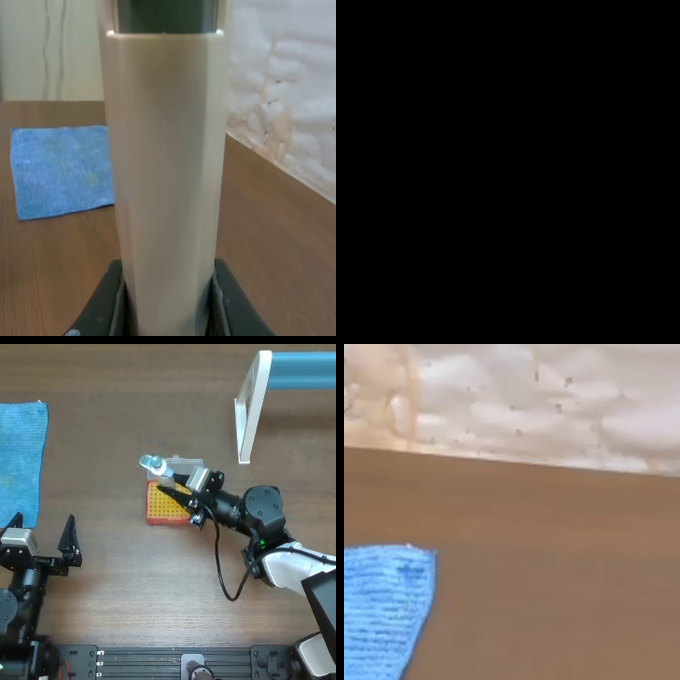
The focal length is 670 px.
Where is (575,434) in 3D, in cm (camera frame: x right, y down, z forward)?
(6.0, -7.0, 61.4)

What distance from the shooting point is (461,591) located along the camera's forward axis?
43.3cm

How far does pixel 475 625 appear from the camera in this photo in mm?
404

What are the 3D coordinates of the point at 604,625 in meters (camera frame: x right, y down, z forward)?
(0.058, 0.070, 0.411)

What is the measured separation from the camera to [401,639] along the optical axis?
385 mm

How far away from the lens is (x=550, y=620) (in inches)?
16.23

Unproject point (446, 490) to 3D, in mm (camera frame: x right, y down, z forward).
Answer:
(-49, -17, 560)

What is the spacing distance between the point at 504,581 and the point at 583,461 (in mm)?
212

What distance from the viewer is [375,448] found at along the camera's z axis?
62.4 cm

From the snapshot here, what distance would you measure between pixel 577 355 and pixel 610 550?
0.620 feet

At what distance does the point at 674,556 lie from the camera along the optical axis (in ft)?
1.606

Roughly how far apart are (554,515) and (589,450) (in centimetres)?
10.9

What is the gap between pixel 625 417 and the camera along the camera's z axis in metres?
0.604

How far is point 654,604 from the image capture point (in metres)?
0.432

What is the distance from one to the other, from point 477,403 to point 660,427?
0.540ft

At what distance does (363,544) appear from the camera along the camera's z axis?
47.7 centimetres
